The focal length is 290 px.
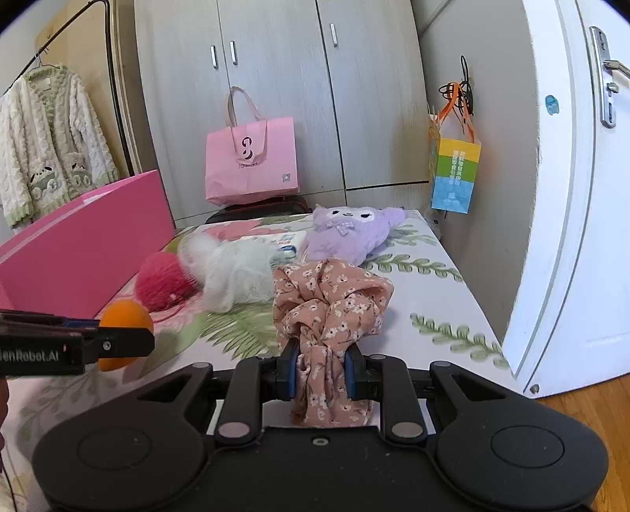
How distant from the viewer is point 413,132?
3.122ft

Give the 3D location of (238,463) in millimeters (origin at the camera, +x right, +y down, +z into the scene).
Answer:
(-15, 35, 46)

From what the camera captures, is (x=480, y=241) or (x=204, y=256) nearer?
(x=204, y=256)

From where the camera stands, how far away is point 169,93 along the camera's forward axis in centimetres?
82.7

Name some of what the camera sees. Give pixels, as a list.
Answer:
- white mesh puff (236, 276)
- printed pack (284, 240)

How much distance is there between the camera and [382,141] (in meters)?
0.970

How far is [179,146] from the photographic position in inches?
36.91

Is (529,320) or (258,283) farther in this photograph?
(529,320)

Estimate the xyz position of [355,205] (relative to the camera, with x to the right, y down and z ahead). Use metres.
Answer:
(0.138, -0.277, 1.093)

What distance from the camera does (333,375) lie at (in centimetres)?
11.9

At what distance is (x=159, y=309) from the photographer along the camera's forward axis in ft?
0.783

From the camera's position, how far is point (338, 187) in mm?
1054

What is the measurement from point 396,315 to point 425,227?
0.564 feet

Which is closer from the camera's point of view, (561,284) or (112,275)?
(112,275)

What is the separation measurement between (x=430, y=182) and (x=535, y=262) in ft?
1.200

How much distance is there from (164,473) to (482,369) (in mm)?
161

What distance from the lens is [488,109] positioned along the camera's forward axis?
0.519 meters

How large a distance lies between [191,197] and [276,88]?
1.722 feet
